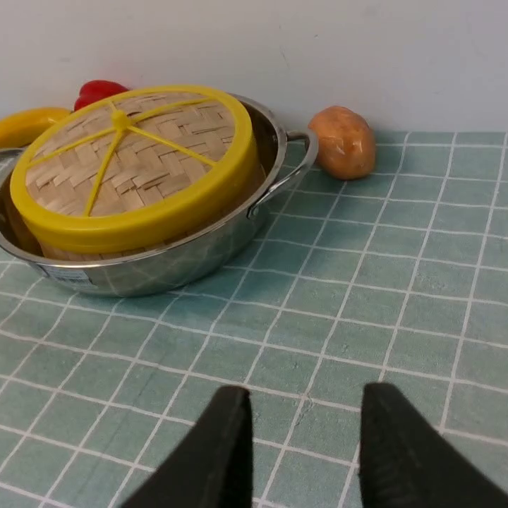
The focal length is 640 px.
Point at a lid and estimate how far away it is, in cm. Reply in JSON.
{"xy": [135, 168], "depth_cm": 53.1}
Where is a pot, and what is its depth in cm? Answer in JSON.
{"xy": [150, 272], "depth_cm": 50.5}
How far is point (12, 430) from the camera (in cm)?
47.3
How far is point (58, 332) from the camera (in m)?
0.542
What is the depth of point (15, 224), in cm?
57.7
